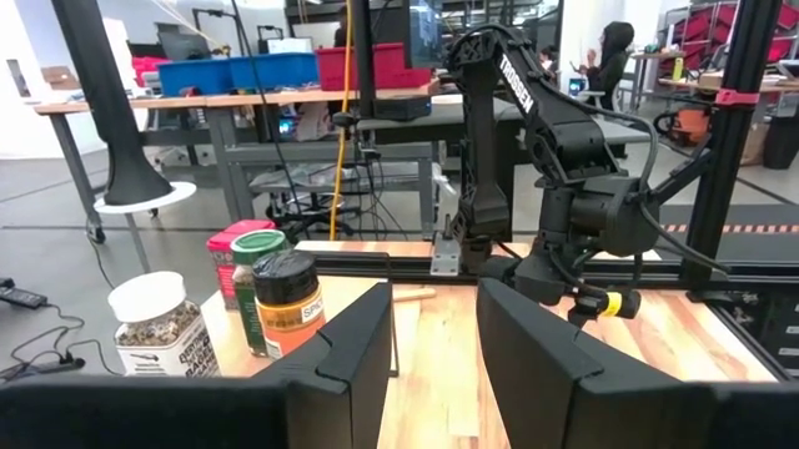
pointing at the small jar at (x=162, y=338): required horizontal and vertical move
No need to be exact.
=> 17cm left and 10cm down, roughly.
What lateral offset separates the green-lidded jar at (x=265, y=242) from the gripper's fingertips? No need to be exact.
=> Maybe 13cm left.
Estimate the distance between the camera and the small jar at (x=162, y=338). No need to be exact.
=> The depth is 26cm.
